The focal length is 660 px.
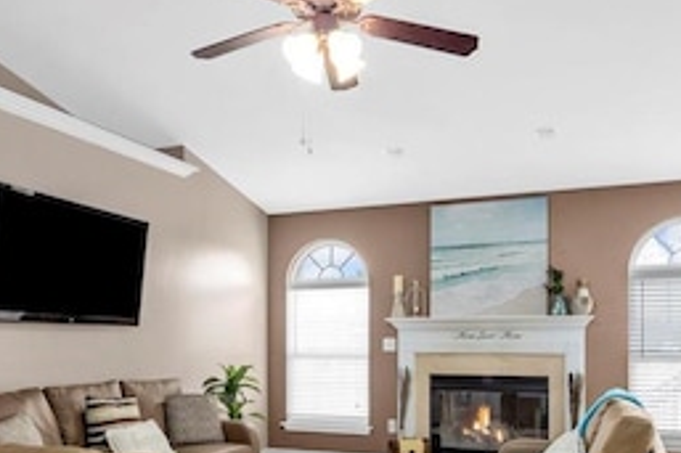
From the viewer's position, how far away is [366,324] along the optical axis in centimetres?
650

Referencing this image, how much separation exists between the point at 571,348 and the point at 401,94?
262 cm

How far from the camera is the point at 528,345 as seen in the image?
5.68 m

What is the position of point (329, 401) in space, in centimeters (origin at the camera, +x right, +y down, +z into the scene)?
(-10, 182, 651)

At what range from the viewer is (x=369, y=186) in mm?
6168

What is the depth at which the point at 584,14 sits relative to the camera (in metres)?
3.85

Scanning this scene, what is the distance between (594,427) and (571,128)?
8.66 ft

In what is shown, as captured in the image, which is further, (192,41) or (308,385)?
(308,385)

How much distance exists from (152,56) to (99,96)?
2.49ft

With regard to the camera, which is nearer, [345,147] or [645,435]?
[645,435]

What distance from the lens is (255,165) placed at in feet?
19.6

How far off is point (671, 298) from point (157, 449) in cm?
430

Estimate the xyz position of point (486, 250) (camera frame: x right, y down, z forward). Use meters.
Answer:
(1.35, 0.27, 6.07)

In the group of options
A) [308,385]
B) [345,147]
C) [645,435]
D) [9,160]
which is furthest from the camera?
[308,385]

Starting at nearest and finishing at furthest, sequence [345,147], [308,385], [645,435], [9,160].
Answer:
[645,435]
[9,160]
[345,147]
[308,385]

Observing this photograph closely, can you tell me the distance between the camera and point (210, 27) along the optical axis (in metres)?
4.18

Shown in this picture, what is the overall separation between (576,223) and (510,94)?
177cm

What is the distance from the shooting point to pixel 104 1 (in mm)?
4047

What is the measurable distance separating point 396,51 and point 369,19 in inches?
73.4

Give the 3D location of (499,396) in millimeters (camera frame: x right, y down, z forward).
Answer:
(1470, 1583, 5827)

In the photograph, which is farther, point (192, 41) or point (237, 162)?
point (237, 162)

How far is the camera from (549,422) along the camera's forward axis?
217 inches

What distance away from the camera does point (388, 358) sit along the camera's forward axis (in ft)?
20.7
